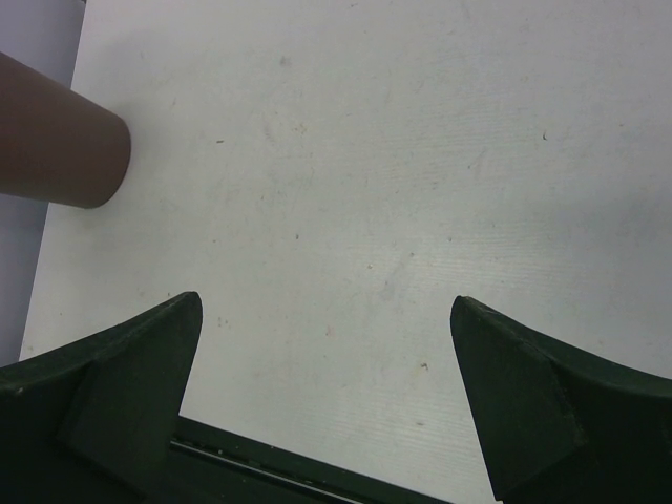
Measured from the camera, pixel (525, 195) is 35 cm away.
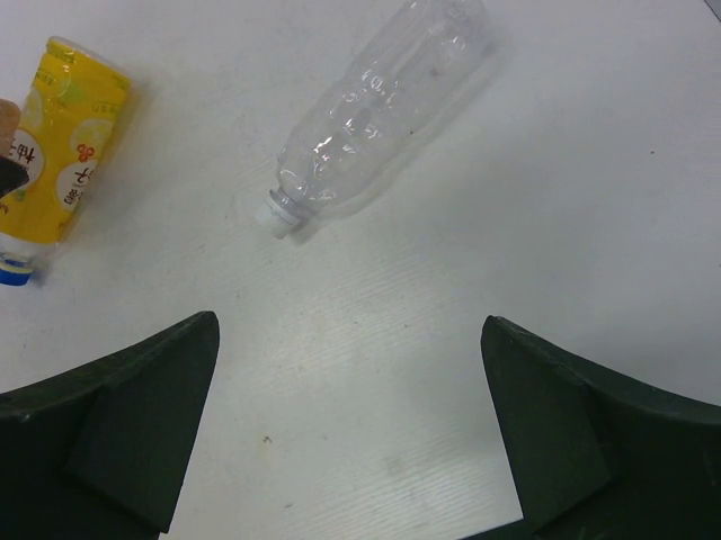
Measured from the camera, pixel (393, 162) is 34 cm away.
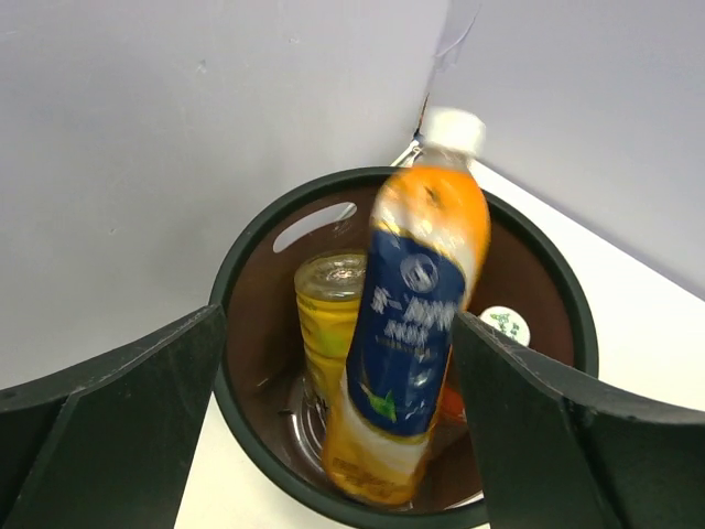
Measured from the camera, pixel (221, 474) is 40 cm away.
